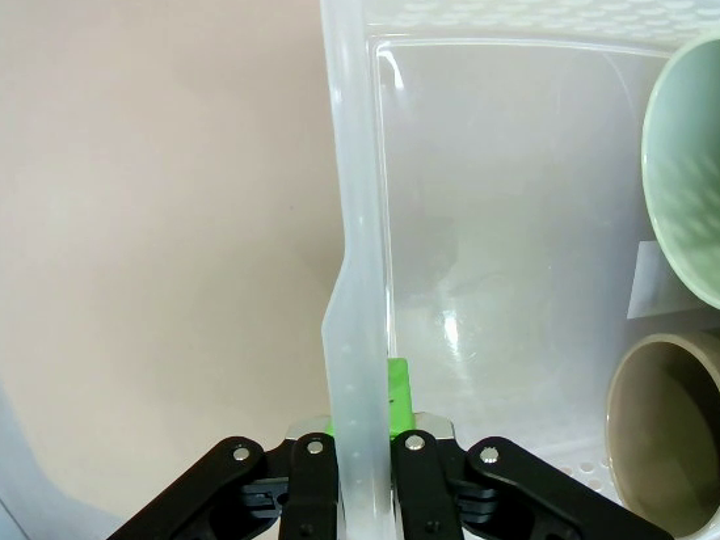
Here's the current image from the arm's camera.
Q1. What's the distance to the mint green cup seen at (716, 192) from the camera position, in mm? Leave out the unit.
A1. 164

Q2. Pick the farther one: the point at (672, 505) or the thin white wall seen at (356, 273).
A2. point at (672, 505)

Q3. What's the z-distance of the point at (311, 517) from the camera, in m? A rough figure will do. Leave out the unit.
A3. 0.09

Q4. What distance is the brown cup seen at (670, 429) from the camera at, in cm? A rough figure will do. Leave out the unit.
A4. 19

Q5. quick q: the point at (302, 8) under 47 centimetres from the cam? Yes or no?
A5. yes

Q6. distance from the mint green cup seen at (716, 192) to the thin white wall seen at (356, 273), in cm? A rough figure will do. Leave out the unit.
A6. 17

